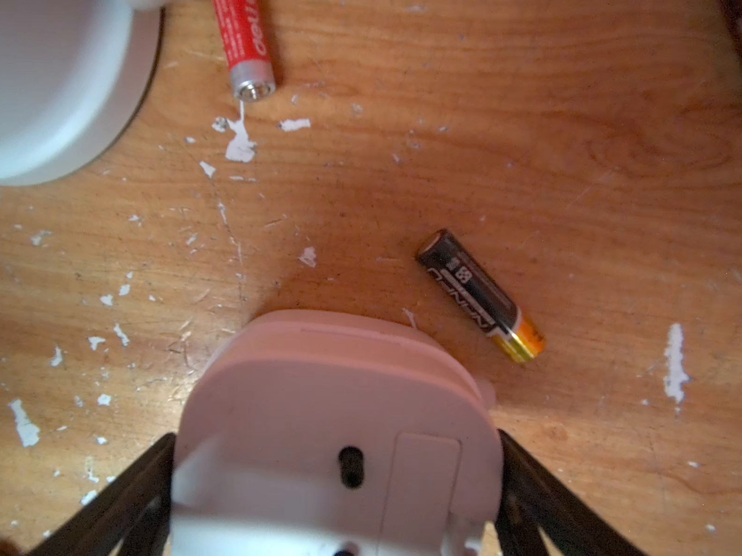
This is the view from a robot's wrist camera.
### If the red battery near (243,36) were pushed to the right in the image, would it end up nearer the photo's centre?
Yes

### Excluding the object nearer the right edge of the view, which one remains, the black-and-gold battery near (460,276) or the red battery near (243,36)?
The red battery

